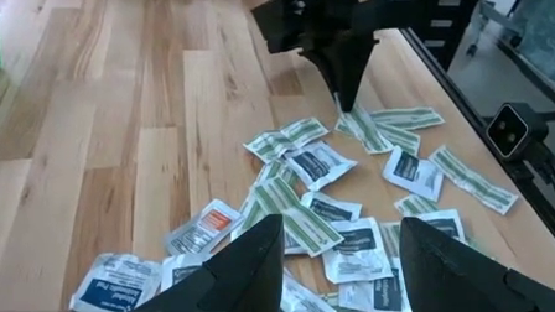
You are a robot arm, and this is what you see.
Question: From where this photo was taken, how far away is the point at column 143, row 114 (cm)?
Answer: 42 centimetres.

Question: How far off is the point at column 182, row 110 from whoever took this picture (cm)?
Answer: 43 centimetres.

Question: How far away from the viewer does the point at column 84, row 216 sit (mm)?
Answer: 330 millimetres.

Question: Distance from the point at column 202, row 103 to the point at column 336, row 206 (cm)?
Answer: 19 centimetres.

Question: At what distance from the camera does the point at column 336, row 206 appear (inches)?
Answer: 14 inches.

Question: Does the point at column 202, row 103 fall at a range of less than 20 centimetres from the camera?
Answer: No.

